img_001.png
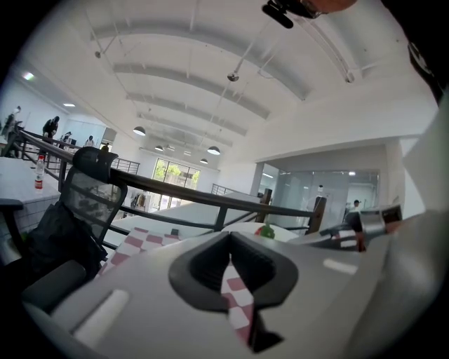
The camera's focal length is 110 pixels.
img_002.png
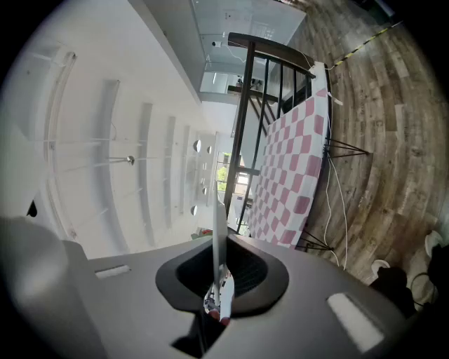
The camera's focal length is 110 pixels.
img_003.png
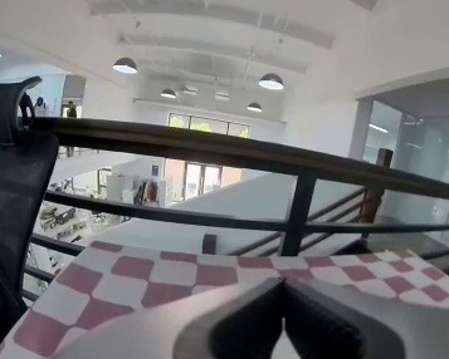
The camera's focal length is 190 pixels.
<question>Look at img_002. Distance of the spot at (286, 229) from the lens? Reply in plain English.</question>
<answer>Looks like 0.44 meters.</answer>
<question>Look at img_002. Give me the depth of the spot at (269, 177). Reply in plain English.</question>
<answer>Approximately 0.75 meters.</answer>
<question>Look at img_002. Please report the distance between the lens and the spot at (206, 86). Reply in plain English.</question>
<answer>About 2.97 meters from the camera.</answer>
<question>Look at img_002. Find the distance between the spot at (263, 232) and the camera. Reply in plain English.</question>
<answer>Depth: 0.67 meters.</answer>
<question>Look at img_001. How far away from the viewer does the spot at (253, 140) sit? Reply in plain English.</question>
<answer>I'd estimate 3.68 meters.</answer>
